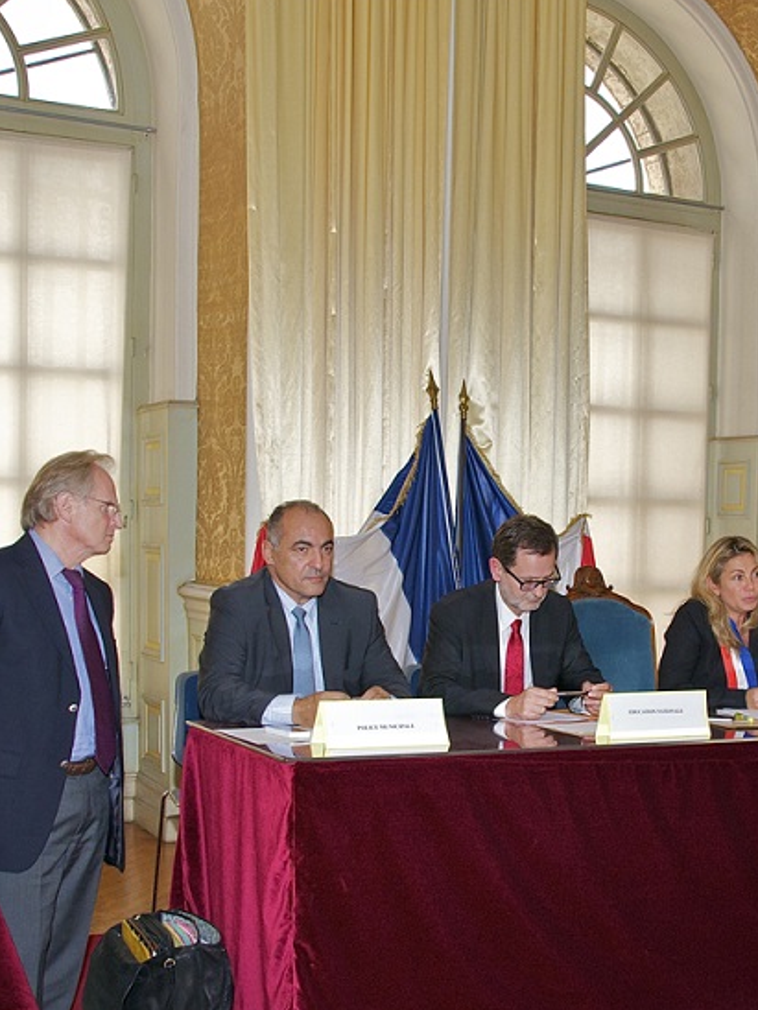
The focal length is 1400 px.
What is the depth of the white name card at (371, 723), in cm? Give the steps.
Opposite edges: (310, 731), (447, 726)
Actual size ≈ 29.6 cm
Size in pixels = √((447 − 310)² + (731 − 726)²) = 137 px
Depth = focal length × actual size ÷ size in pixels = 1400 × 29.6 ÷ 137 = 302.5 cm
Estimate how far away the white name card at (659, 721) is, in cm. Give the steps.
Opposite edges: (597, 719), (708, 715)
Actual size ≈ 26.4 cm
Size in pixels = √((708 − 597)² + (719 − 715)²) = 111 px
Depth = focal length × actual size ÷ size in pixels = 1400 × 26.4 ÷ 111 = 333.0 cm
